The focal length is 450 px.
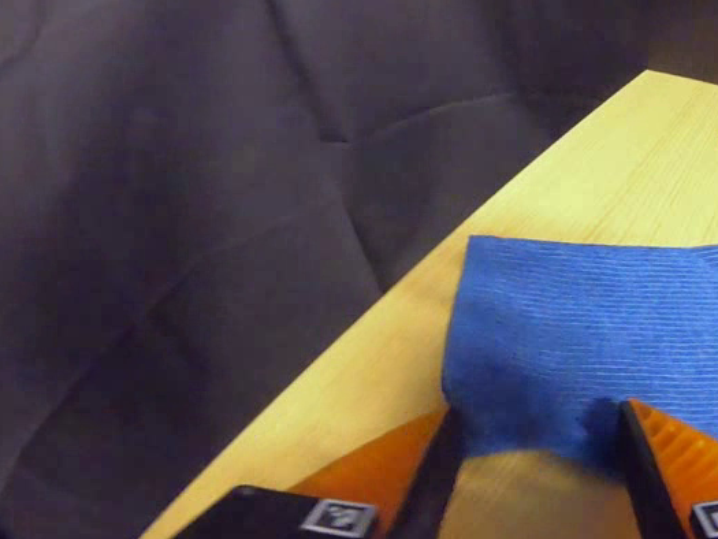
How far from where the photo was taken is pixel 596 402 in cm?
13.7

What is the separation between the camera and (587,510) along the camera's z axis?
113 mm

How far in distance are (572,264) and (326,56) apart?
0.33m

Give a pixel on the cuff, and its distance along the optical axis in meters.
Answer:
[519, 379], 0.157 meters

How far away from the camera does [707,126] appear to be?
0.23 metres

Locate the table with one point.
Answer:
(621, 181)

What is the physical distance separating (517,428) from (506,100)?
0.41 m

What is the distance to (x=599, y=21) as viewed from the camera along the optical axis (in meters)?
0.30

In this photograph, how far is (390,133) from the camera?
43.8cm

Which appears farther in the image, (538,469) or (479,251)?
(479,251)

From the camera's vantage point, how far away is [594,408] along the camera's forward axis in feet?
0.45

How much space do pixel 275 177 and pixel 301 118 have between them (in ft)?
0.23

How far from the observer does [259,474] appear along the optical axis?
0.18 metres

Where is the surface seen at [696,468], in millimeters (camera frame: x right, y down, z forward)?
(77, 60, 74)

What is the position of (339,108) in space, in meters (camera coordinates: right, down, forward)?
(-0.030, -0.175, 0.410)

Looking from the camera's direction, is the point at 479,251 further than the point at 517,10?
No

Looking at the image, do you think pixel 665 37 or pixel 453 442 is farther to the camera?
pixel 665 37

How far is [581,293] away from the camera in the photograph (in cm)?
17.3

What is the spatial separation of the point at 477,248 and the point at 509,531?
15.0 centimetres
